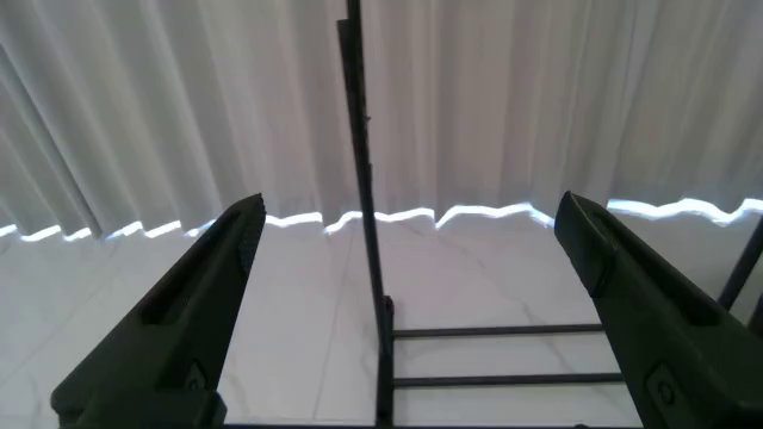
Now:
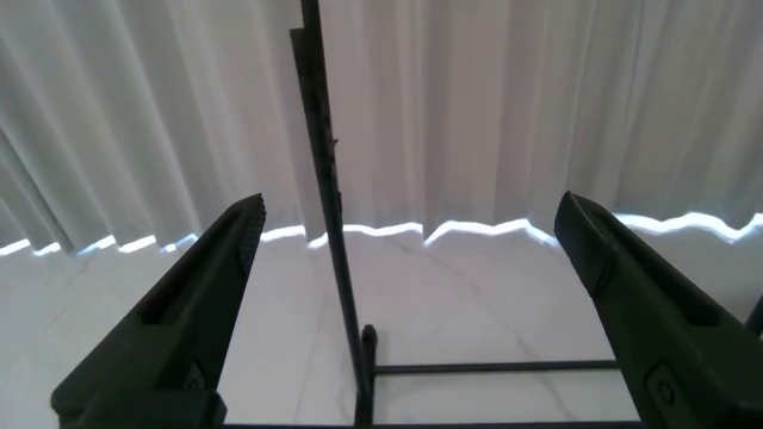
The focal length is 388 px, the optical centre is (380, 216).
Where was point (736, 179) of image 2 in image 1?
[724, 166]
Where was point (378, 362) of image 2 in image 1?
[396, 328]
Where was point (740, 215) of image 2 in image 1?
[732, 200]
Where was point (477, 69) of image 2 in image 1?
[484, 63]
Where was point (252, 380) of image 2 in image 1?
[281, 345]
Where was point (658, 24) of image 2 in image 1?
[650, 21]
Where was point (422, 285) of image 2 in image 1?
[433, 263]
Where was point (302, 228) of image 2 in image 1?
[318, 214]
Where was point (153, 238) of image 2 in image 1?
[178, 224]
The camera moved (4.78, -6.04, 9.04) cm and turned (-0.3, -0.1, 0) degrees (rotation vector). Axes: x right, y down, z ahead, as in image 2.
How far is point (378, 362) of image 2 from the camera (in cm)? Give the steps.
In image 1: (396, 328)
Lens distortion: small
With the camera's turn undone = (396, 328) rotated by (0.3, 0.1, 0) degrees = (397, 326)
Shift in y = 326 - 362 = -36 px
Pixels from centre = 326 - 216 = 110 px
Depth = (focal length * move down - pixels from centre * move ahead) / shift = (388 * (-6.04) - 110 * 9.04) / (-36) = (-2343.52 - 994.4) / (-36) = -3337.92 / (-36) = 92.7 cm
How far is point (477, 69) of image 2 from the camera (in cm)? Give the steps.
In image 1: (484, 63)
Lens distortion: small
With the camera's turn undone = (484, 63) rotated by (0.3, 0.1, 0) degrees = (485, 61)
Shift in x = 485 - 477 = 8 px, too small to triangulate
Estimated depth ≈ 111.1 cm
